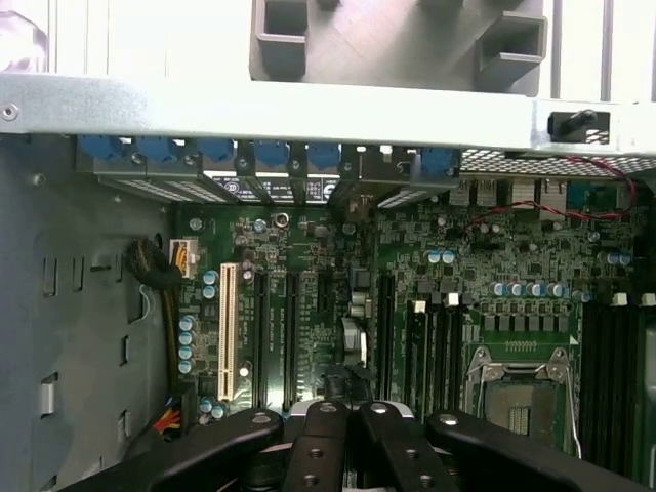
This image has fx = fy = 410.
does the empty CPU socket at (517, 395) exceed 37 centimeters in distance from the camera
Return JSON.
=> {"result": false}
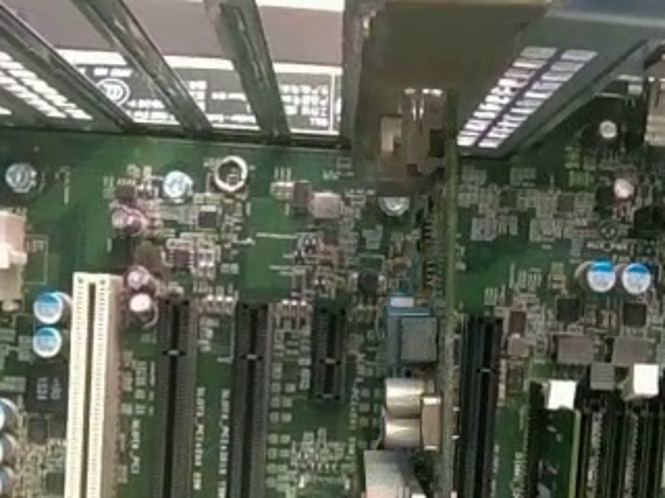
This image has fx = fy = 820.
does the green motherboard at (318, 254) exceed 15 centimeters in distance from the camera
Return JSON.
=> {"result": true}
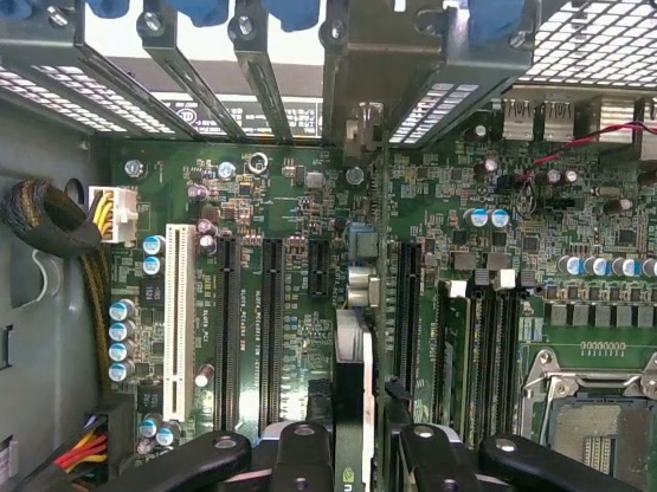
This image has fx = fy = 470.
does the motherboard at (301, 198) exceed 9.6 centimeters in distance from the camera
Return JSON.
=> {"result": true}
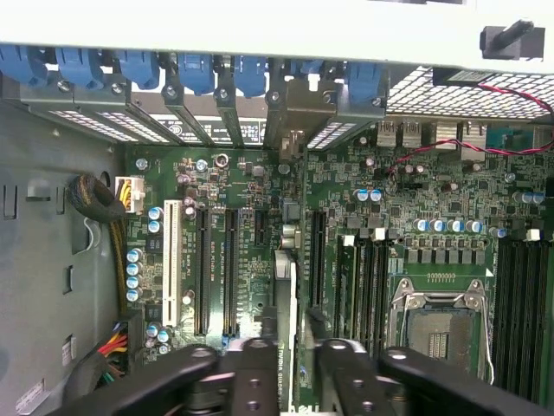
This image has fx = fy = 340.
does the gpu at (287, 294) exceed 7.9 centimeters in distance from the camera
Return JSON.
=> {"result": true}
